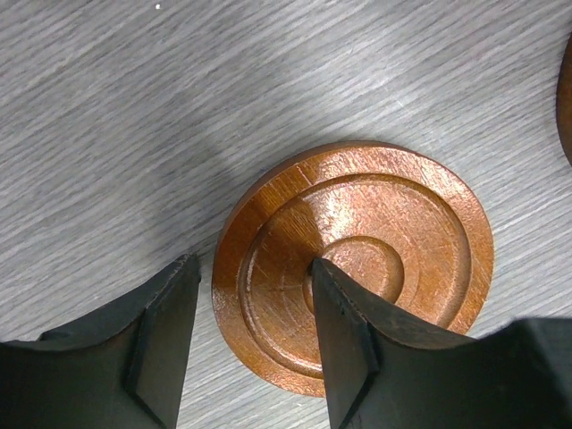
The depth at the spot at pixel x=191, y=314 is 134 mm.
Between the spot at pixel x=263, y=311 and the spot at pixel x=115, y=121, the object deeper in the scene is the spot at pixel x=263, y=311.
The depth at the spot at pixel x=189, y=375 is 168 mm.
The camera is separated from the spot at pixel x=51, y=340 by 65 mm.
